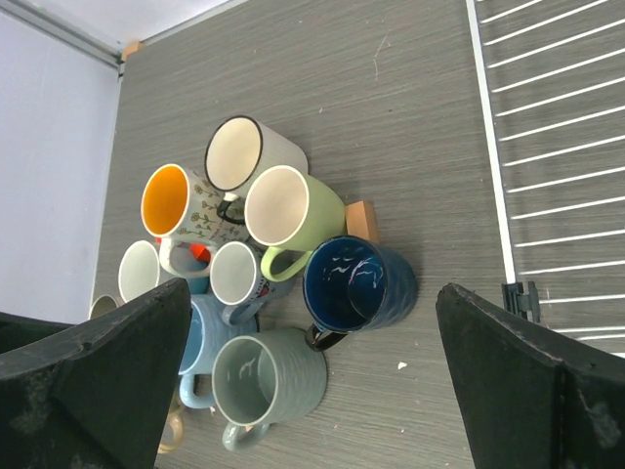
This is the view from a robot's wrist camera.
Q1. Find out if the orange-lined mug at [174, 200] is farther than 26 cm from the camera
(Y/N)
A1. Y.

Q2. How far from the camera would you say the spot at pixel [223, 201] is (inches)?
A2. About 19.1 in.

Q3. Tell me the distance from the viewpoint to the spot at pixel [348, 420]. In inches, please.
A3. About 17.7 in.

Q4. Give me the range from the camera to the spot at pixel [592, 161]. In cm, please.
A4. About 36.1 cm.

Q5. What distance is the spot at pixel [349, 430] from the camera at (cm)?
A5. About 44.7 cm.

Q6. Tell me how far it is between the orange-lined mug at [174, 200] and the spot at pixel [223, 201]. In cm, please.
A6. About 7.1 cm.

